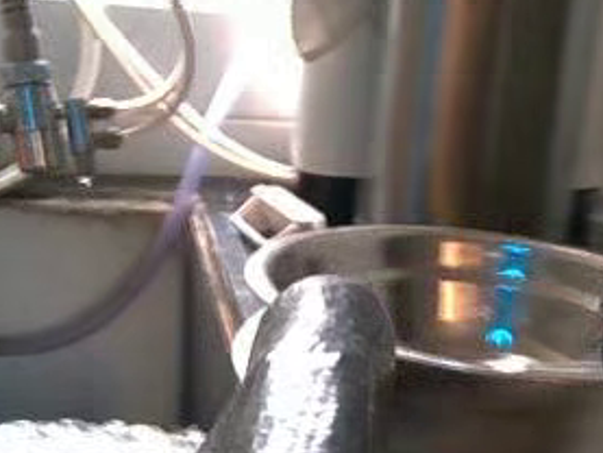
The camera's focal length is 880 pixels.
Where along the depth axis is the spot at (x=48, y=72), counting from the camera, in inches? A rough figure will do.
~17 in
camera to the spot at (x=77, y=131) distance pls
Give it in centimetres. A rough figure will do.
~45 cm
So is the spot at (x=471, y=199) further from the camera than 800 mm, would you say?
no
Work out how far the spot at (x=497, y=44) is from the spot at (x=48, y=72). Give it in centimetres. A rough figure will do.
~22 cm
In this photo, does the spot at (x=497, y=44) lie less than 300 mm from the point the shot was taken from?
no
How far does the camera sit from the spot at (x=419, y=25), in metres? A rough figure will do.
~0.44 m
